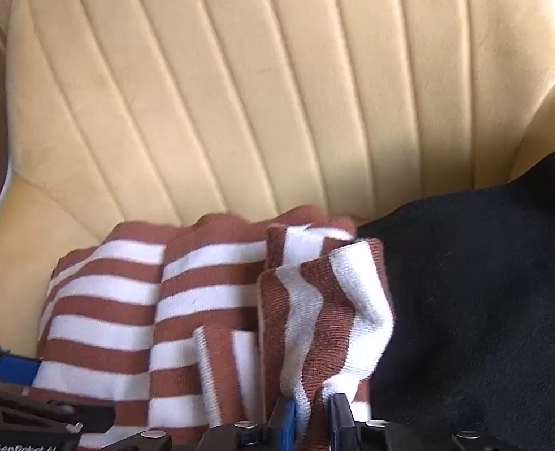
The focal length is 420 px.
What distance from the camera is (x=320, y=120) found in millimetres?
360

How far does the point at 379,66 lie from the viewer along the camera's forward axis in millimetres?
312

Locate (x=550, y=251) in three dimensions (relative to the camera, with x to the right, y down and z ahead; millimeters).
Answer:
(128, 7, 172)

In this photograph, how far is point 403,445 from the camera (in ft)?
0.247

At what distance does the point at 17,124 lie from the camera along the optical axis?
1.131 ft

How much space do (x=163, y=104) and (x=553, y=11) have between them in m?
0.320

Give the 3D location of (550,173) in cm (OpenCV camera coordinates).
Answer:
(14.6, -3.5, 19.6)

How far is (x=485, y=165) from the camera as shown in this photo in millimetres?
304

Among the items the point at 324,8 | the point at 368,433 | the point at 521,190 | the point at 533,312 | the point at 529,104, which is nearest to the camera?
the point at 368,433

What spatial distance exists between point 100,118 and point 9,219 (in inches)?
4.78

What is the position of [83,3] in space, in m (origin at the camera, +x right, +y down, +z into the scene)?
(-0.167, -0.200, 0.306)

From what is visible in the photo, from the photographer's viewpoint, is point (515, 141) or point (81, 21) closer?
point (515, 141)

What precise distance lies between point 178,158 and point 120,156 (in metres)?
0.056

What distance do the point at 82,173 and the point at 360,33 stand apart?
27.4 cm

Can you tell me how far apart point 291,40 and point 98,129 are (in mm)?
189

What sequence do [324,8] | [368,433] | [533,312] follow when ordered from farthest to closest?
[324,8], [533,312], [368,433]

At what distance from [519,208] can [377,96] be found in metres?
0.167

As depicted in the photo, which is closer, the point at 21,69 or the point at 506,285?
the point at 506,285

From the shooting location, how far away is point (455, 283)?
0.185 meters

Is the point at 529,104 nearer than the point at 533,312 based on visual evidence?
No

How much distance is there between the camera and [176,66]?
34.1 centimetres

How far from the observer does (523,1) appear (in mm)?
226

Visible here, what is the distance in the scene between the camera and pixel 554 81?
0.228 m
